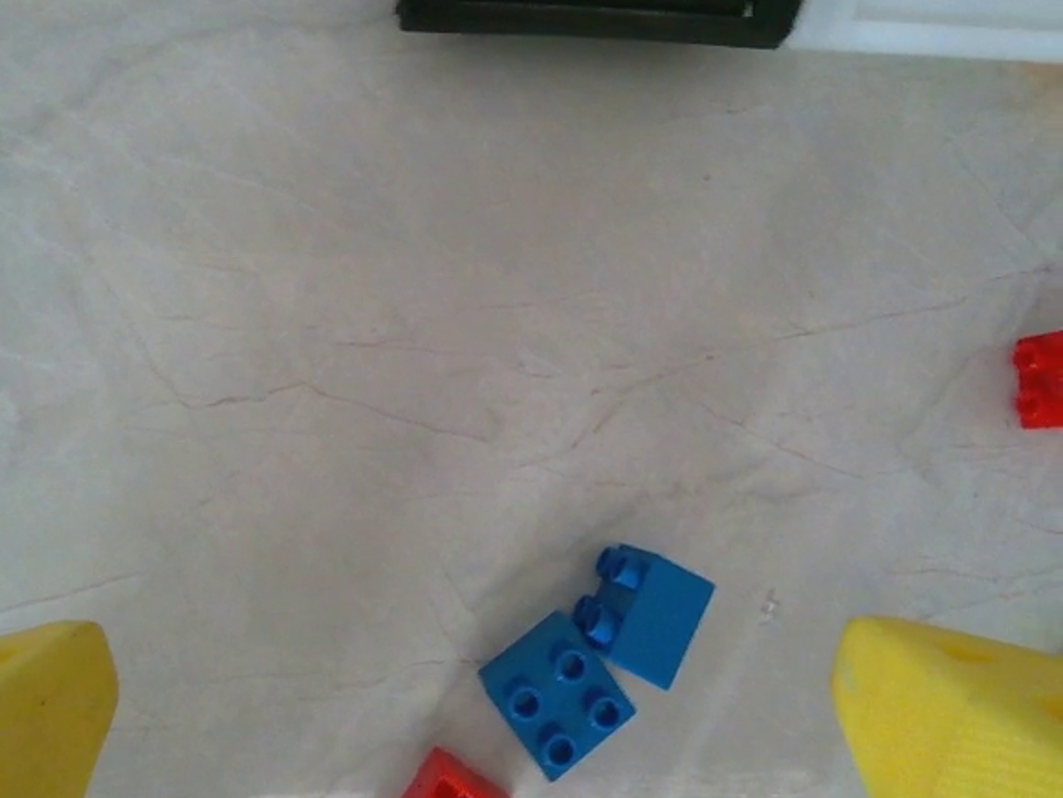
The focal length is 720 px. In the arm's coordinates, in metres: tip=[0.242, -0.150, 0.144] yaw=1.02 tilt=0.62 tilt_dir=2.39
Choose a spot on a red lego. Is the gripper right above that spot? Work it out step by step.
Red lego: pixel (1036, 354)
Going straight down, the gripper lands at: (408, 566)
Error right in the image ~ 0.209 m
Error up in the image ~ 0.067 m
Image right, in the arm's axes = (cos(yaw), sin(yaw)) = (cos(1.02), sin(1.02)) = (0.523, 0.852)
Image up, in the arm's axes = (-sin(yaw), cos(yaw)) = (-0.852, 0.523)
Move = error right * image right + error up * image up = 0.209 * (0.523, 0.852) + 0.067 * (-0.852, 0.523) = (0.052, 0.213) m
Goal = tip + move = (0.242, -0.150) + (0.052, 0.213) = (0.294, 0.063) m
Length of the move = sqrt(0.052**2 + 0.213**2) = 0.219 m
Lined up (within 0.02 m)? 0.219 >= 0.02, so no
